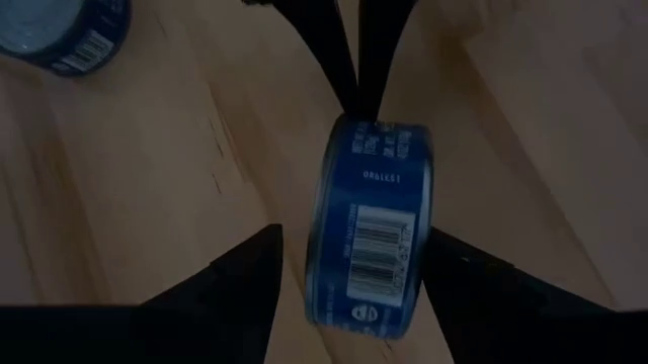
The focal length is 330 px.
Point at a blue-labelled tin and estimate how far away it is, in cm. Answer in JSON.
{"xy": [370, 228], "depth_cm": 9.8}
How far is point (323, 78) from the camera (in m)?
0.189
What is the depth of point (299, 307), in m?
0.180
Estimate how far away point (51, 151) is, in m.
0.220
